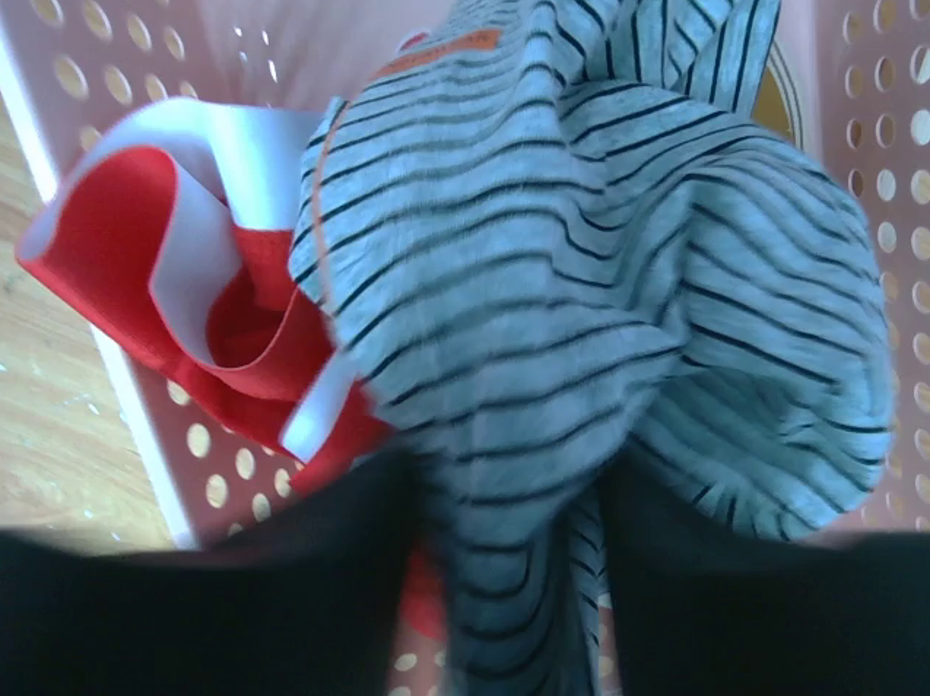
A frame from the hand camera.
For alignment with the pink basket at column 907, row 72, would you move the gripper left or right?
right
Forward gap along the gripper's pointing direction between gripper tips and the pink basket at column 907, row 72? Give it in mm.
75 mm
